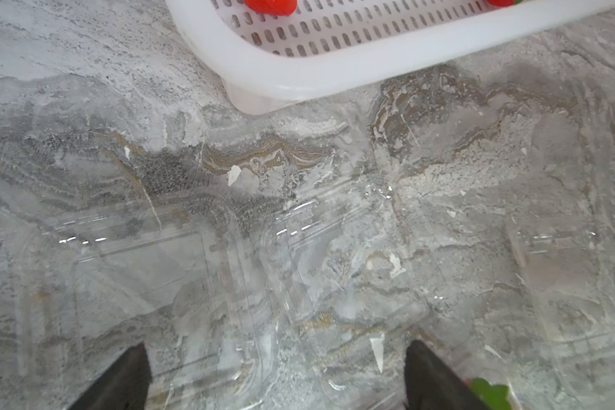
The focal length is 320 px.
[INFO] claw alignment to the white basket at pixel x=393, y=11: 9.2 centimeters right / 8.1 centimeters up.
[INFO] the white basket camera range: 25.0 centimeters.
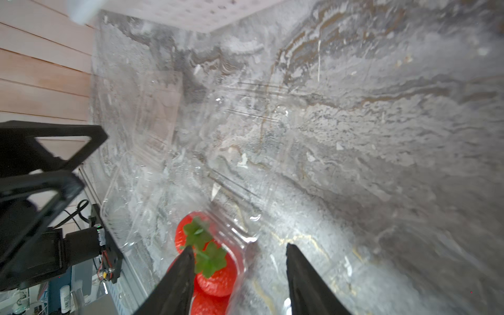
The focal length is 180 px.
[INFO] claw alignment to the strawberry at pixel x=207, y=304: 3.0 centimeters left / 8.7 centimeters down.
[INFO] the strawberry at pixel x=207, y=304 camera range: 15.2 centimeters.
